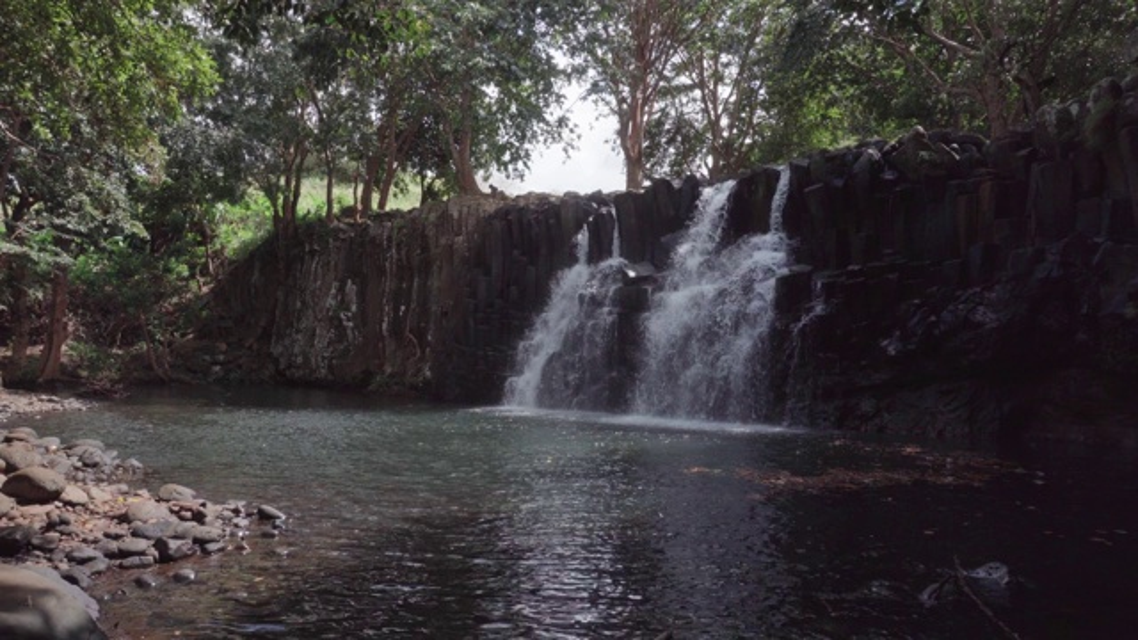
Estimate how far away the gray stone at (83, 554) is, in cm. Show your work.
Edge pixels: (68, 560), (99, 550)
Actual span: about 29.6 cm
Span in pixels = sqrt((99 - 68)^2 + (560 - 550)^2) = 33 px
Focal length: about 850 px
Depth = focal length * actual span / span in pixels = 850 * 29.6 / 33 = 762.4 cm
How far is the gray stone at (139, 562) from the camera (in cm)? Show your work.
Edge pixels: (118, 563), (155, 561)
Actual span: about 33.1 cm
Span in pixels = sqrt((155 - 118)^2 + (563 - 561)^2) = 37 px
Depth = focal length * actual span / span in pixels = 850 * 33.1 / 37 = 760.4 cm
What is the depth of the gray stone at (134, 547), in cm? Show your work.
Edge pixels: (117, 547), (152, 544)
Actual span: about 33.2 cm
Span in pixels = sqrt((152 - 117)^2 + (547 - 544)^2) = 35 px
Depth = focal length * actual span / span in pixels = 850 * 33.2 / 35 = 806.3 cm
